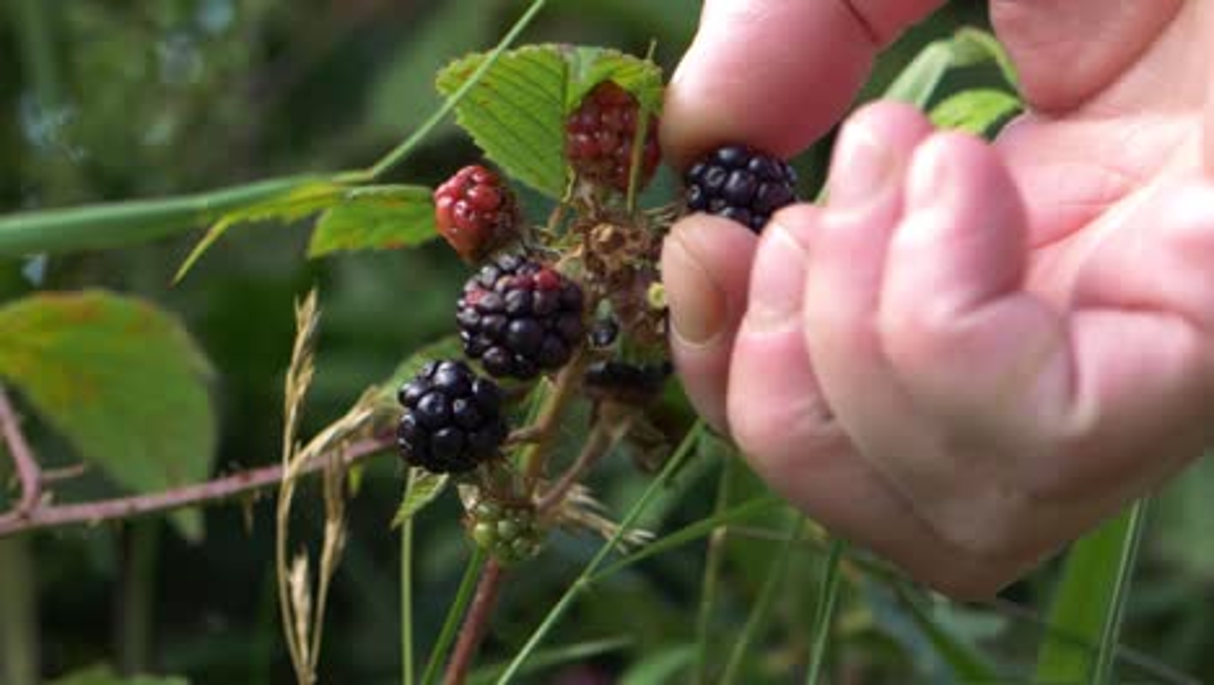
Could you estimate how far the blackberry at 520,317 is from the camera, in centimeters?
Roughly 42.7 cm from the viewpoint.
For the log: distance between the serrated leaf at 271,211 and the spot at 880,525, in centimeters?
Somewhere around 11.0 cm.
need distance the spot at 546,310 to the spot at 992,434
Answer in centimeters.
Just about 7.4 cm.
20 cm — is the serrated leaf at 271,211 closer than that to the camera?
Nope.
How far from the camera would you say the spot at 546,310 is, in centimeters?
Roughly 42.9 cm from the viewpoint.
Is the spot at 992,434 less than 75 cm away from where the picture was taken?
Yep.
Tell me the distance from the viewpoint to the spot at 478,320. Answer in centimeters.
43.4 cm, roughly.
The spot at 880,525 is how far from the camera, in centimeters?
Estimated at 40.3 cm.
